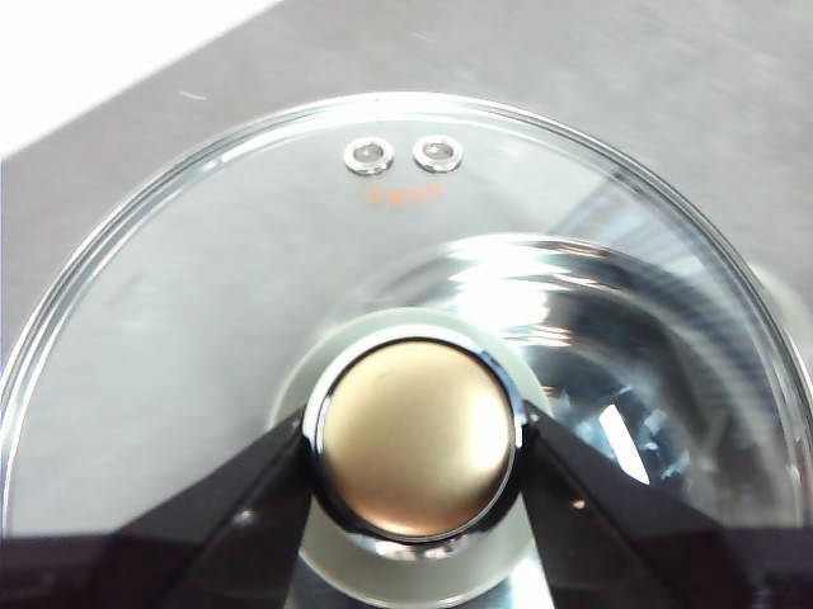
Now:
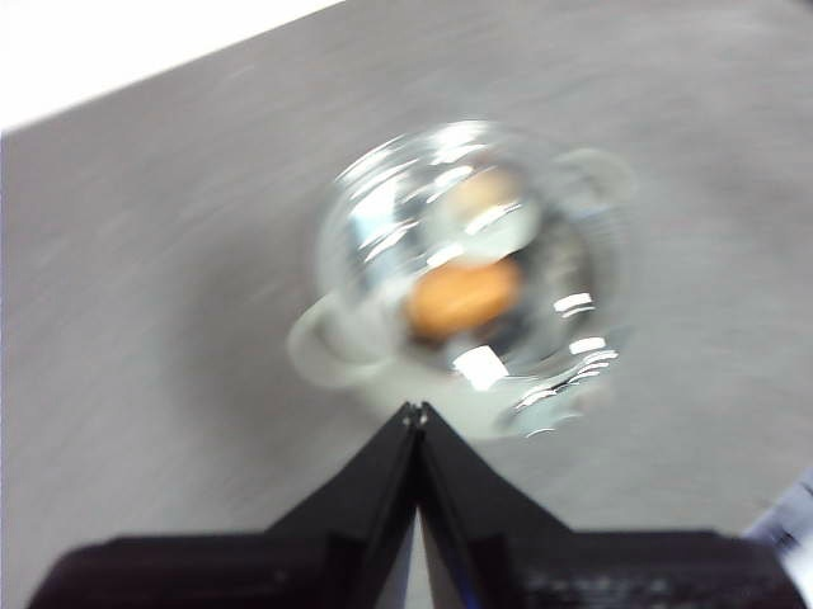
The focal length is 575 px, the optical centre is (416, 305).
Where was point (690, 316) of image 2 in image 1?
out of view
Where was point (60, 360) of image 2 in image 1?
out of view
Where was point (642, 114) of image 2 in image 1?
[768, 124]
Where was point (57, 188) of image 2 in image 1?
out of view
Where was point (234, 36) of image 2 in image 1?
[184, 48]
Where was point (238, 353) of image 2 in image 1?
hidden
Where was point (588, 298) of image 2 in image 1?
hidden
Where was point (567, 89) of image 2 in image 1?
[652, 89]
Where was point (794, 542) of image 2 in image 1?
out of view
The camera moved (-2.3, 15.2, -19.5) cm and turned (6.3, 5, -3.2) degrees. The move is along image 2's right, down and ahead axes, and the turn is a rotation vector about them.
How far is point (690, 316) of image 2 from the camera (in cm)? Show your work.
Match in image 1: out of view, so can't triangulate
Depth by eye ≈ 56.4 cm
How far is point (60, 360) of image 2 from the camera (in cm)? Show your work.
Match in image 1: out of view, so can't triangulate
Depth by eye ≈ 54.1 cm
